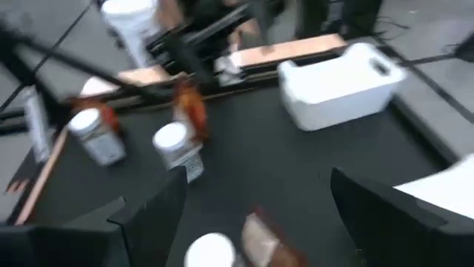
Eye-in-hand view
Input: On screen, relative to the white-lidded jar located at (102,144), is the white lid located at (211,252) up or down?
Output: Down.
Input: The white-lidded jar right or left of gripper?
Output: Left.
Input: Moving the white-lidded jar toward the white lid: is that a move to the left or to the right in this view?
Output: Right.
